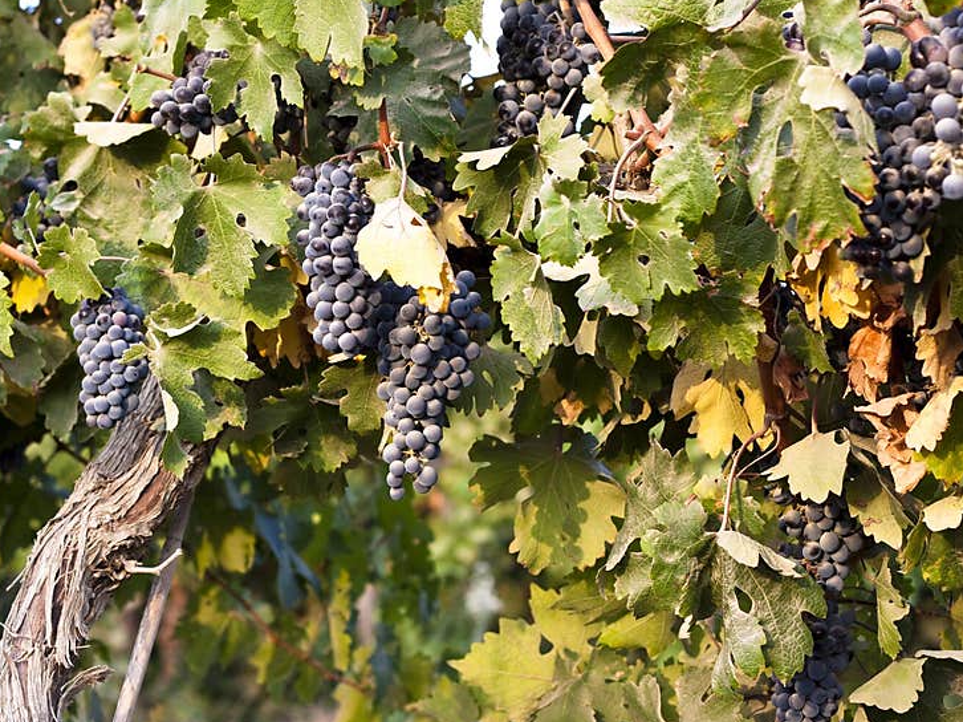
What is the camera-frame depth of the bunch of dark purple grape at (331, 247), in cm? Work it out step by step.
Opposite edges: (329, 161), (351, 357)
Actual size across the line of sight ~ 29.7 cm
Size in pixels = sqrt((351 - 329)**2 + (357 - 161)**2) = 197 px
Focal length ~ 1290 px
Depth = focal length * actual size / size in pixels = 1290 * 29.7 / 197 = 194.5 cm
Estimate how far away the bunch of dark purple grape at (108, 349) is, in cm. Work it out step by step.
Opposite edges: (102, 297), (115, 425)
Actual size across the line of sight ~ 22.0 cm
Size in pixels = sqrt((115 - 102)**2 + (425 - 297)**2) = 129 px
Depth = focal length * actual size / size in pixels = 1290 * 22.0 / 129 = 220.0 cm
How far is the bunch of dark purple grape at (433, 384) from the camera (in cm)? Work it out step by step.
Opposite edges: (458, 273), (396, 500)
Actual size across the line of sight ~ 35.3 cm
Size in pixels = sqrt((458 - 396)**2 + (500 - 273)**2) = 235 px
Depth = focal length * actual size / size in pixels = 1290 * 35.3 / 235 = 193.8 cm
